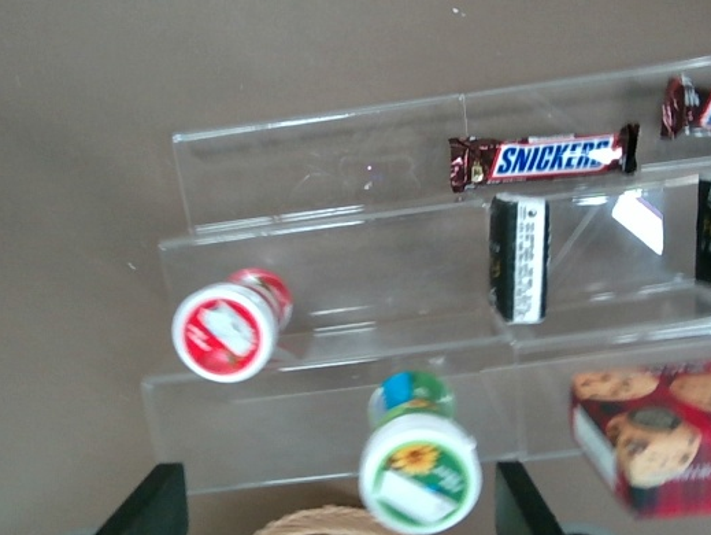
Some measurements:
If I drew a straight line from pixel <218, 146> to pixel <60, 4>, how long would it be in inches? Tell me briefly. 6.6 inches
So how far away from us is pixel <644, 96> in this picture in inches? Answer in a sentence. Its depth is about 16.7 inches.
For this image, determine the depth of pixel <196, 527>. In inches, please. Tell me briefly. Around 20.0 inches.
